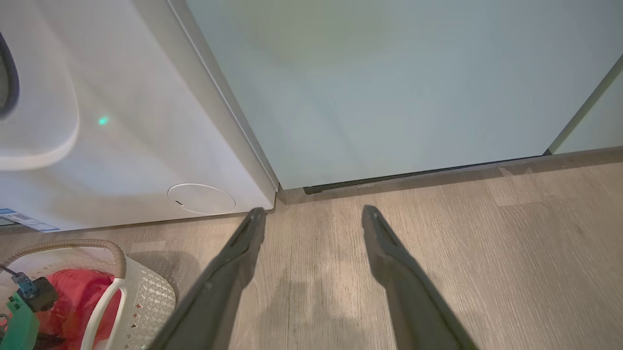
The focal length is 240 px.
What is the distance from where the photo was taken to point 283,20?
18.5 cm

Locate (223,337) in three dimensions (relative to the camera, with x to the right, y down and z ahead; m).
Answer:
(-0.024, 0.044, 0.063)

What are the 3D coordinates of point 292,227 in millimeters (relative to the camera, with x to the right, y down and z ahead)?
(-35, 97, 448)

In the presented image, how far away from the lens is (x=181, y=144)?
291 millimetres

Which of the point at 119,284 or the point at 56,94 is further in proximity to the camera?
the point at 119,284

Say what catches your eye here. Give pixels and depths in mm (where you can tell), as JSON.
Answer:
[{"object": "basket", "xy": [145, 291], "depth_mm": 342}, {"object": "white washing machine", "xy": [132, 126], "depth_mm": 263}, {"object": "blue label", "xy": [25, 221]}, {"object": "pale teal cabinet", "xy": [379, 82], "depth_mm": 236}]

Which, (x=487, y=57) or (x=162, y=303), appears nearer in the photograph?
(x=487, y=57)

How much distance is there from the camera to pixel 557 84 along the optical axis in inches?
9.64

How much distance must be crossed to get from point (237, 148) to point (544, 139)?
0.42 m

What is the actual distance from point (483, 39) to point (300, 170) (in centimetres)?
25.1

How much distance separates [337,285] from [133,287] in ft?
0.95

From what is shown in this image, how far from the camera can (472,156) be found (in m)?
0.35

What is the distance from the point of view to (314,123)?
0.904 feet

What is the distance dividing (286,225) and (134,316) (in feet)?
0.84

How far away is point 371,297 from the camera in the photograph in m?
0.35

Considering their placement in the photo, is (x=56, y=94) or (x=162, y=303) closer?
(x=56, y=94)

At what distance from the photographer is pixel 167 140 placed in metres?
0.28

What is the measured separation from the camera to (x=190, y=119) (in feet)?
0.84
